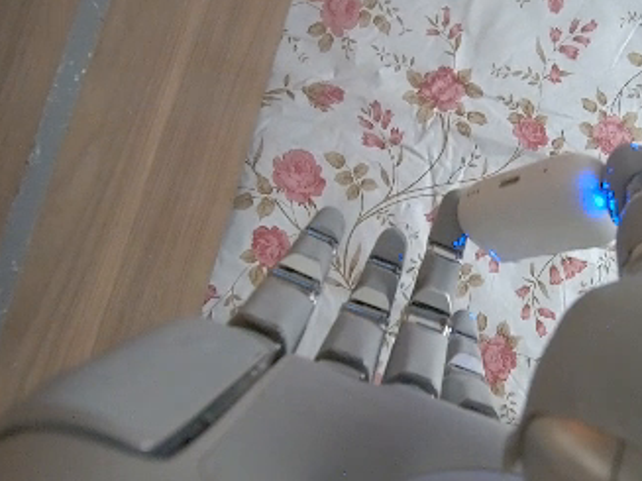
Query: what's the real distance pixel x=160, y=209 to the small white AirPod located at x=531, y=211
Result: 0.372 m
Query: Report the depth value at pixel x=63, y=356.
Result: 0.371 m
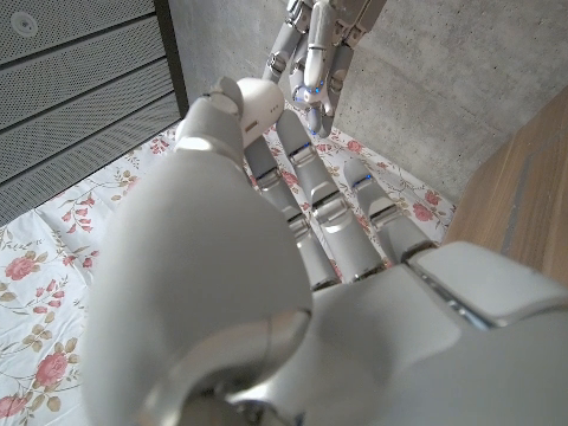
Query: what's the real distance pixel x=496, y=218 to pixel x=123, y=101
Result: 1.659 m
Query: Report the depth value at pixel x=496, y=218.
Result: 0.523 m
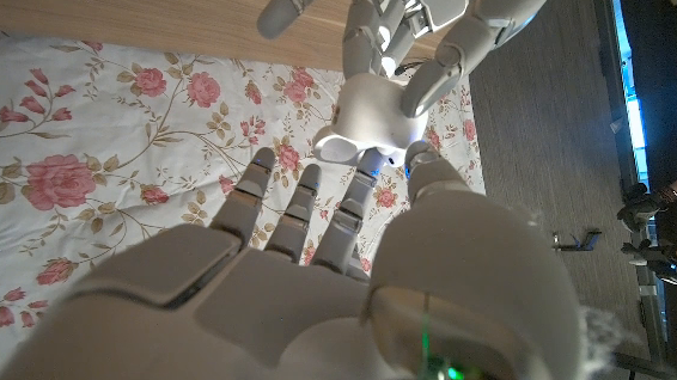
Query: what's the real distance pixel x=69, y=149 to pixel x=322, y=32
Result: 0.492 m
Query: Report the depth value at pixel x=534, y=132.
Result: 1.603 m
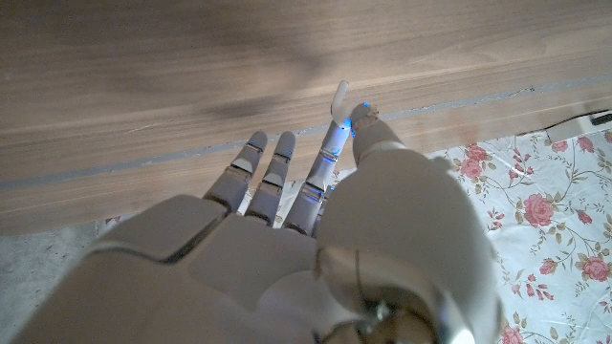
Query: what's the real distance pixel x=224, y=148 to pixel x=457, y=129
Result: 0.427 m
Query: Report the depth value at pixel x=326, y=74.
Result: 0.173 m
